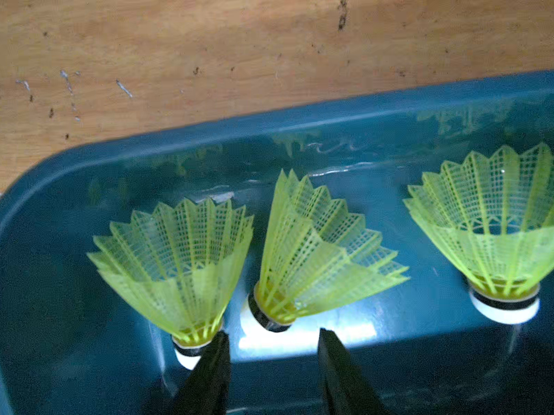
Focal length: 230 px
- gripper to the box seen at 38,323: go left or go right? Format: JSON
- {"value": "left"}
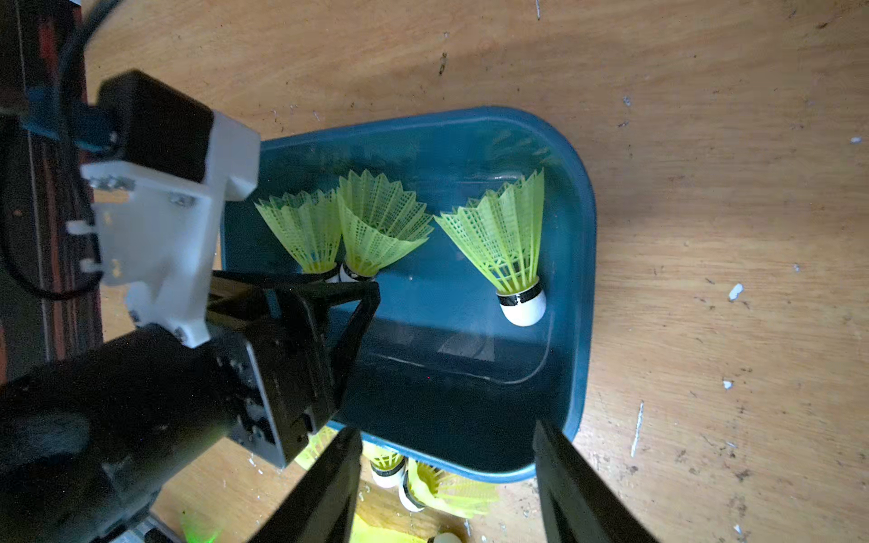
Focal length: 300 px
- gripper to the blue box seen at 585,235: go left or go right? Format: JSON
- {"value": "right"}
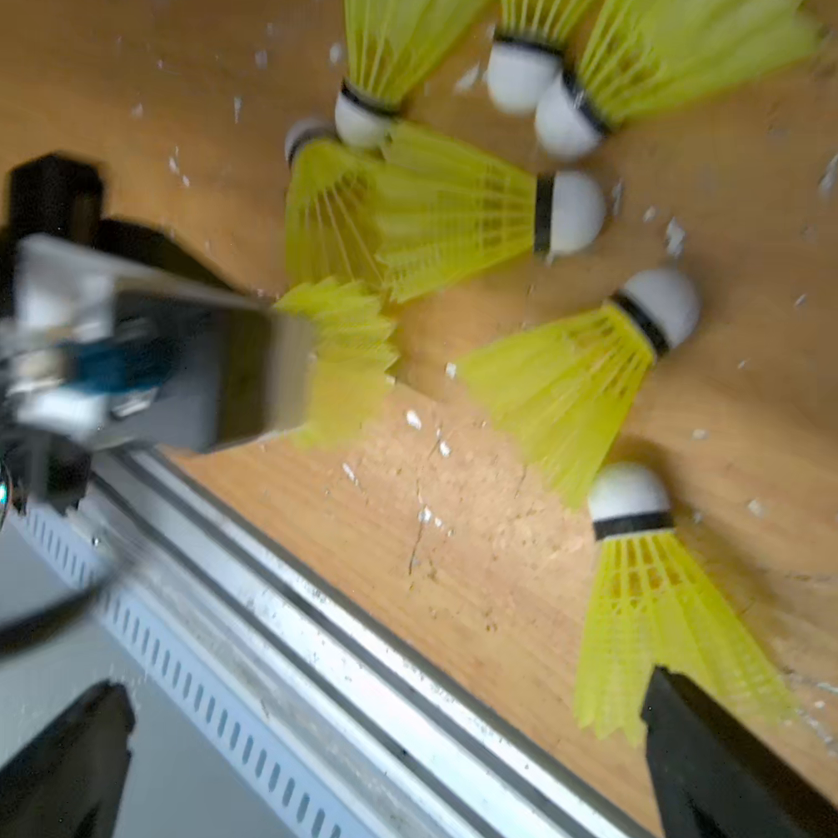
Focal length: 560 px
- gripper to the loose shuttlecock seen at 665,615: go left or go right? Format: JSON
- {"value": "right"}
